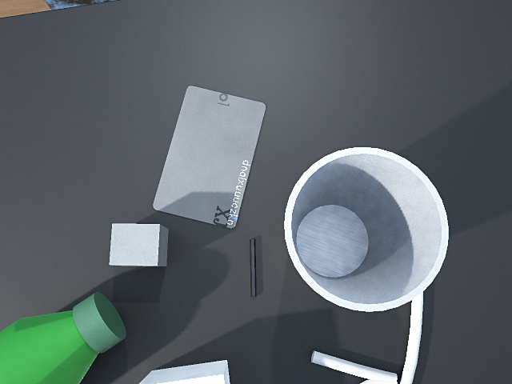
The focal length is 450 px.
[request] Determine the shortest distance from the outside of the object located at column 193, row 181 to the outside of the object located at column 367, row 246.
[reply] 35 millimetres.
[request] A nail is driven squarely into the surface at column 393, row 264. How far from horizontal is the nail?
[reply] 8 deg.
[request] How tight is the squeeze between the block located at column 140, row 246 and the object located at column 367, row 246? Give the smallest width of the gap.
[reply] 73 millimetres.
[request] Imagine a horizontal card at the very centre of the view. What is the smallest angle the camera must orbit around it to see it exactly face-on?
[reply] 10 deg.
